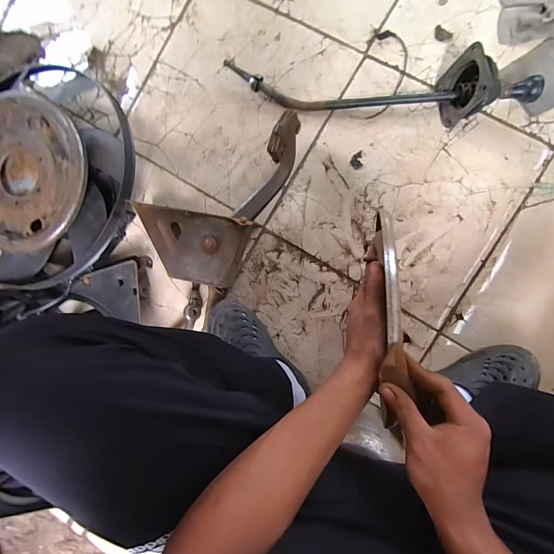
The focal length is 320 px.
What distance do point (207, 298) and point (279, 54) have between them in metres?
0.515

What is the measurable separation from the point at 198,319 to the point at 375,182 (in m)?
0.452

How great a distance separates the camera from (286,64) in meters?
0.627

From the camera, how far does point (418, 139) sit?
608 millimetres

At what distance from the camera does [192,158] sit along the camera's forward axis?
66.5cm

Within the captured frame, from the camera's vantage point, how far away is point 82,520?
0.289m

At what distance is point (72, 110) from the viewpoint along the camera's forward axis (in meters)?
0.668

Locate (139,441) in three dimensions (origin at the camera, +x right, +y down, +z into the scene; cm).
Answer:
(-13.5, 16.3, 31.1)

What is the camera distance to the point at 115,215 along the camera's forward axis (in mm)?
581

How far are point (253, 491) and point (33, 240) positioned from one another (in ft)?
1.890

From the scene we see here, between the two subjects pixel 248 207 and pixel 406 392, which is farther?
pixel 248 207

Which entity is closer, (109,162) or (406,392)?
(406,392)

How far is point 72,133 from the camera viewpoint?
546mm

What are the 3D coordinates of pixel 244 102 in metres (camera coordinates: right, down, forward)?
(-0.067, -0.354, 0.643)

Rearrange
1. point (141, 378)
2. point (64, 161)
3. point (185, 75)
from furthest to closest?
point (185, 75) > point (64, 161) > point (141, 378)

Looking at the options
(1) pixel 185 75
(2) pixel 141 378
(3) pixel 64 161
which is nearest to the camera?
(2) pixel 141 378

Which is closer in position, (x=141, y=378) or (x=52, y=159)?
(x=141, y=378)

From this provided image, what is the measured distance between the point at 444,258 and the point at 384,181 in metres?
0.186

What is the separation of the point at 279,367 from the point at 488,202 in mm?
493

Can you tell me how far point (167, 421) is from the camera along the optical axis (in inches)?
12.65

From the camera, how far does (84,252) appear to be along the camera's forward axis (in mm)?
596

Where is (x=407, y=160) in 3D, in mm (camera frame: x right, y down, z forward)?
(252, -225, 611)

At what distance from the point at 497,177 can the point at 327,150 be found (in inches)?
12.54
